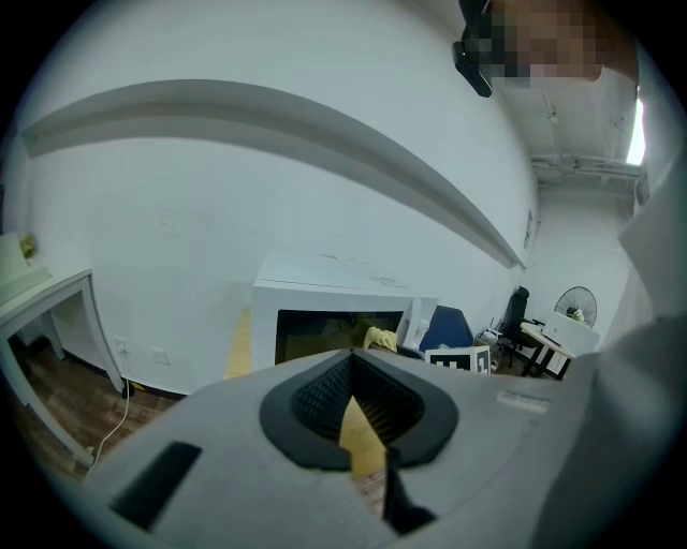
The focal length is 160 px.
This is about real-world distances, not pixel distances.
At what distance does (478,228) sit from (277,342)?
1.58 metres

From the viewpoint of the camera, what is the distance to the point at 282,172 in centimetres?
53.8

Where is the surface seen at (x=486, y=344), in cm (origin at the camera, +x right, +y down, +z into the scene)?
(176.2, 91.5, 156.0)

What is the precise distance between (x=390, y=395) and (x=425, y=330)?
1.265 feet

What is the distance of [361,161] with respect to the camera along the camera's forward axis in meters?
0.64

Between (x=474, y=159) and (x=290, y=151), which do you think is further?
(x=474, y=159)

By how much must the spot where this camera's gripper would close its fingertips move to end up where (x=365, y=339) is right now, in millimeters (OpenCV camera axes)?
(30, 82, 202)

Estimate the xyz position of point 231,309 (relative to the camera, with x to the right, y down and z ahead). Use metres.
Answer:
(-0.479, 0.155, 0.582)

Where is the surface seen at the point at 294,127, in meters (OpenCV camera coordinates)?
(-0.205, -0.576, 0.496)

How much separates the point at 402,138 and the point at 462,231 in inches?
34.08

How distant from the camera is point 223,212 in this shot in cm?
49.2

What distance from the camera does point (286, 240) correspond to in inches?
24.07

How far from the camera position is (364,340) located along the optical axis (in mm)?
312

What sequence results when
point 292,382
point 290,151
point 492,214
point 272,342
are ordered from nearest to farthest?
point 292,382 → point 272,342 → point 290,151 → point 492,214

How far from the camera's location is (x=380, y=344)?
275 mm

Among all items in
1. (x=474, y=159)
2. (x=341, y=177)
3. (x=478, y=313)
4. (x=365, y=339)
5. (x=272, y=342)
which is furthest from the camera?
(x=478, y=313)

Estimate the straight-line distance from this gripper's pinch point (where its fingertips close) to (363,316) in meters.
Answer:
0.21

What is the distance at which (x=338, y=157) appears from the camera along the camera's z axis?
1.964 feet

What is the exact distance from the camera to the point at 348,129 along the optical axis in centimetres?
49.4

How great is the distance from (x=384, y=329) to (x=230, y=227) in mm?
619

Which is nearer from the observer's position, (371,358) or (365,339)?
(371,358)

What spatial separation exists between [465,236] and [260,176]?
1.36 meters

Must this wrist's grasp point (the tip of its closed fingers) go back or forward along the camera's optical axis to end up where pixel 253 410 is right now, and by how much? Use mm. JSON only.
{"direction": "back", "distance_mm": 65}

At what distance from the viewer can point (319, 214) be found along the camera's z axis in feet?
2.09

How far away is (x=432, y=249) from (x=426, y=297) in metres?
0.70

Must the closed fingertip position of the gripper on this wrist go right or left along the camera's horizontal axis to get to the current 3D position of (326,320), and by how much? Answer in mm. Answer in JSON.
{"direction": "left", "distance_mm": 44}

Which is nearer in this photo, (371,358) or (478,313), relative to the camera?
(371,358)
